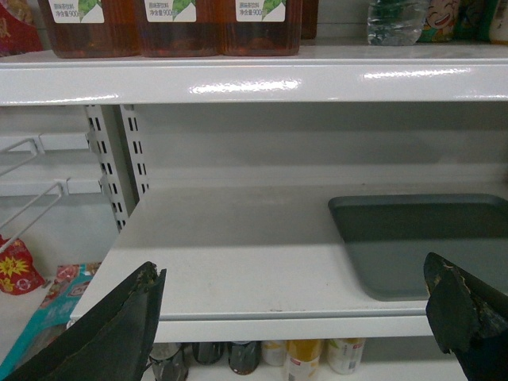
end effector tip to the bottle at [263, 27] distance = 234 mm.
